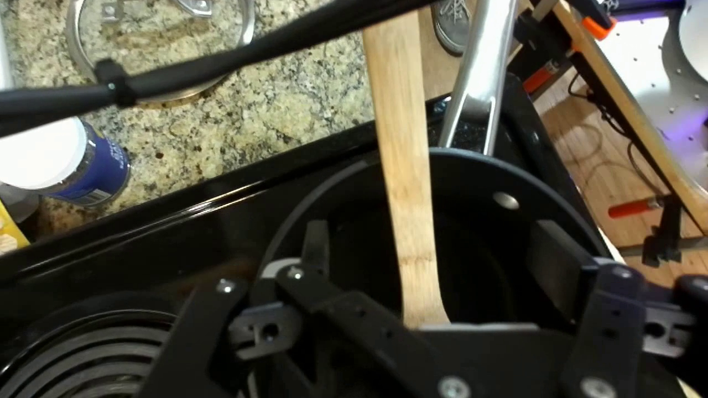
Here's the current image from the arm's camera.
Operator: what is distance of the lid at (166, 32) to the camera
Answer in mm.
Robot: About 401 mm from the camera.
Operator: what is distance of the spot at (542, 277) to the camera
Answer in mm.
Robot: About 157 mm from the camera.
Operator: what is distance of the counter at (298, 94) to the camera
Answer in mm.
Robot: About 395 mm from the camera.
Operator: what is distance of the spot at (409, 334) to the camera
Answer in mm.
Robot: About 86 mm from the camera.
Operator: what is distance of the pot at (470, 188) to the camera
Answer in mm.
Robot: About 227 mm from the camera.
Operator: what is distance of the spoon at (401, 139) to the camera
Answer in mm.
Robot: About 151 mm from the camera.
